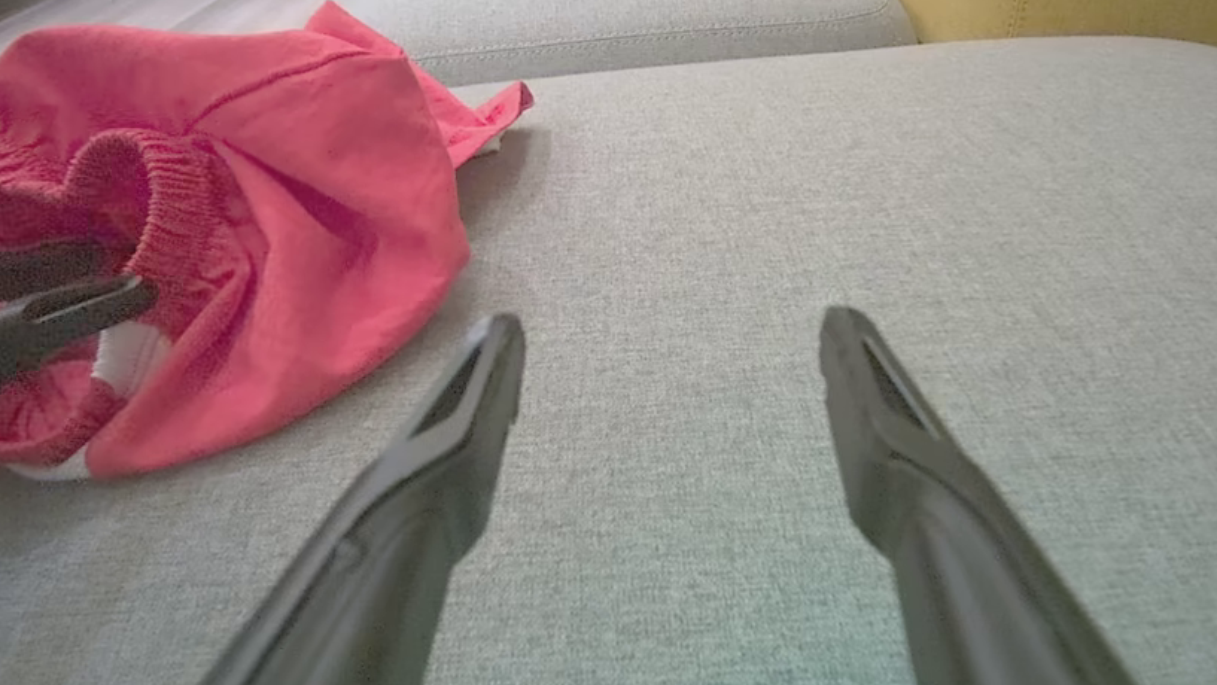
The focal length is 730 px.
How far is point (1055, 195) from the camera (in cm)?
27.3
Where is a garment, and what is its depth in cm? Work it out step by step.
Location: (246, 158)
Edges: (90, 27), (316, 406)
Span in the image = sqrt((316 - 90)^2 + (406 - 27)^2) = 441 px
True span ≈ 12.5 cm
Distance from the camera = focal length * true span / span in the image = 730 * 12.5 / 441 = 20.7 cm
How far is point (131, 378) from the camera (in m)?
0.192
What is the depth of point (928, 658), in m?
0.069
